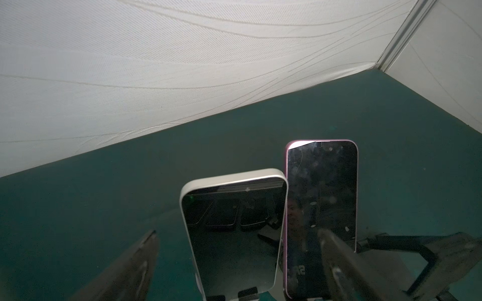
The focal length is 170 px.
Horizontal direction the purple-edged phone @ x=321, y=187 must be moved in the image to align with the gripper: left.
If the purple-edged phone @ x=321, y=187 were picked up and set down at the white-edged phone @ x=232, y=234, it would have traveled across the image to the left.
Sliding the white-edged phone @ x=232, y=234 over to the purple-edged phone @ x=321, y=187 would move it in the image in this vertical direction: up.
